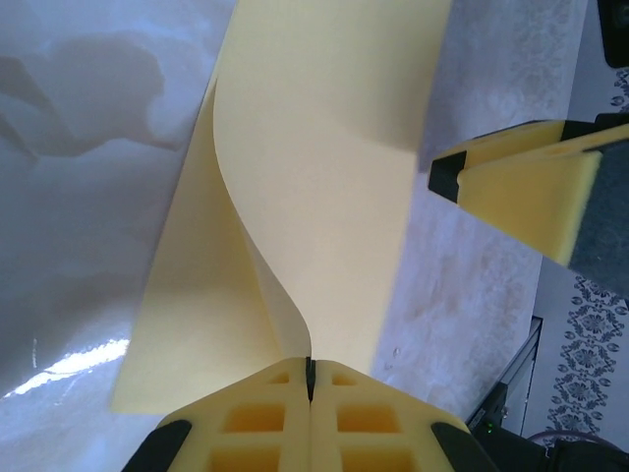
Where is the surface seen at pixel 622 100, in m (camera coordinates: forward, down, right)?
(0.531, -0.192, 0.437)

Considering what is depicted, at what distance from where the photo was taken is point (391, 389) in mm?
75

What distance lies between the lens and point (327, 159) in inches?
6.23

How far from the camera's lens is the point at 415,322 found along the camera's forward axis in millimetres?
253

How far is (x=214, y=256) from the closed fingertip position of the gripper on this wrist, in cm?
5.2

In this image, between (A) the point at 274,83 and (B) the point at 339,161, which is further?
(B) the point at 339,161

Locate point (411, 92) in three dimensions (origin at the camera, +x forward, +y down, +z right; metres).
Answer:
(0.199, -0.075, 0.053)

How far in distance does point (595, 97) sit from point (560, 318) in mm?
340

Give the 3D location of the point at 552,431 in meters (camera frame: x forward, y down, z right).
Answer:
(0.645, 0.323, 0.413)

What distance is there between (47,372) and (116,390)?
0.79 inches

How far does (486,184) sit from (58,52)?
0.127 meters

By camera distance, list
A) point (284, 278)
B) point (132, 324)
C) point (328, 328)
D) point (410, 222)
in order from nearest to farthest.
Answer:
point (132, 324)
point (284, 278)
point (328, 328)
point (410, 222)

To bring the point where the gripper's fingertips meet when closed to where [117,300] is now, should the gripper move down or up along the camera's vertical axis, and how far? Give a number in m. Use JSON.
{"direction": "up", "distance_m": 0.018}

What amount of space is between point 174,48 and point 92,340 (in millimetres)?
80

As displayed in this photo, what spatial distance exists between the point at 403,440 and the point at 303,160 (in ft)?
0.357

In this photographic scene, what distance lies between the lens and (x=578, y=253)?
0.388ft

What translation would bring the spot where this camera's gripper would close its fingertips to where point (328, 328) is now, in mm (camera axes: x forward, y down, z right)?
(87, 8, 9)

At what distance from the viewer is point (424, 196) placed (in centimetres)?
23.1

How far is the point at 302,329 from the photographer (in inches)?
6.50

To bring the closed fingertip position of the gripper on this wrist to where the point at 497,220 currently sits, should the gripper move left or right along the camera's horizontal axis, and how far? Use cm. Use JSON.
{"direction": "right", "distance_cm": 6.3}

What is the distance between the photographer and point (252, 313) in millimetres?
142

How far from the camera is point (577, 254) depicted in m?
0.118

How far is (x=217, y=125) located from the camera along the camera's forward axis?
0.384ft

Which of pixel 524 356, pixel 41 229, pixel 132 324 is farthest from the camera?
pixel 524 356

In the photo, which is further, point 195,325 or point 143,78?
point 195,325

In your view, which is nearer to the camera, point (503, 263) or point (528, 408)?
point (503, 263)
